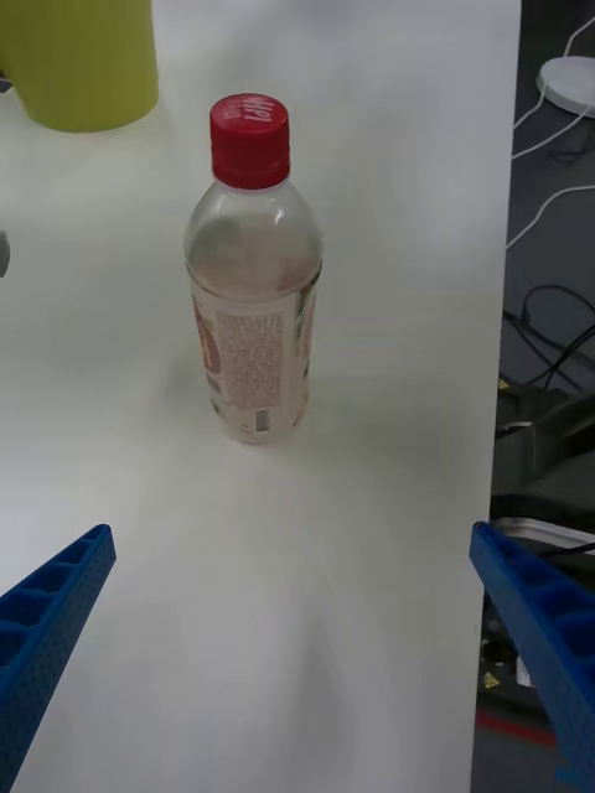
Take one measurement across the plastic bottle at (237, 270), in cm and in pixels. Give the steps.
Physical size ≈ 6.2 cm
Edge pixels: (191, 278), (321, 256)
Size in the image = √((321 − 191)² + (278 − 256)²) = 132 px
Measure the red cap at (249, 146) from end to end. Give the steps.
Physical size ≈ 3.5 cm
Edge pixels: (248, 94), (251, 188)
Size in the image = √((251 − 248)² + (188 − 94)²) = 94 px
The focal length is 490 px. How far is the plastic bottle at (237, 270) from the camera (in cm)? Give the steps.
Distance = focal length × physical size / size in the image = 490 × 6.2 / 132 = 23.0 cm
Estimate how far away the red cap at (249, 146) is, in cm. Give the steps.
Distance = focal length × physical size / size in the image = 490 × 3.5 / 94 = 18.2 cm
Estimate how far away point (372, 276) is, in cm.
43.8
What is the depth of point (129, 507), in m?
0.317
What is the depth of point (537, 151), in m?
1.931
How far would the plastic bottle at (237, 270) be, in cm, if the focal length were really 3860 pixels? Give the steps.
Distance = focal length × physical size / size in the image = 3860 × 6.2 / 132 = 181.3 cm
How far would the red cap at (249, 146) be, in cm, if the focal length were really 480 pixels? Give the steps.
Distance = focal length × physical size / size in the image = 480 × 3.5 / 94 = 17.9 cm
